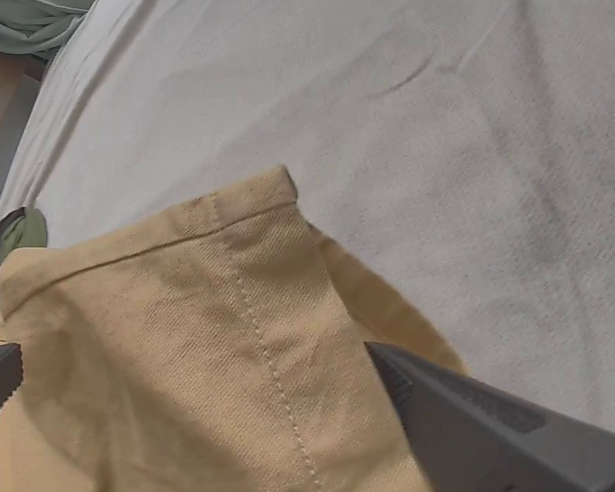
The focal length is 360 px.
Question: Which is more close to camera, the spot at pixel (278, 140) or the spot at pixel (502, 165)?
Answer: spot at pixel (502, 165)

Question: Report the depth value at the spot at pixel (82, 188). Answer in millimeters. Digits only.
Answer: 385

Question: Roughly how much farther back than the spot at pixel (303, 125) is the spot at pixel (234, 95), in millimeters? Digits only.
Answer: 46

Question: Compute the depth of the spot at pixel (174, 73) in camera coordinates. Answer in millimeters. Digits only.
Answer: 313

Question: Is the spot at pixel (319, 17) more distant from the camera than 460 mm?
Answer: No.

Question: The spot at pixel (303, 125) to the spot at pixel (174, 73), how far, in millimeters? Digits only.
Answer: 200

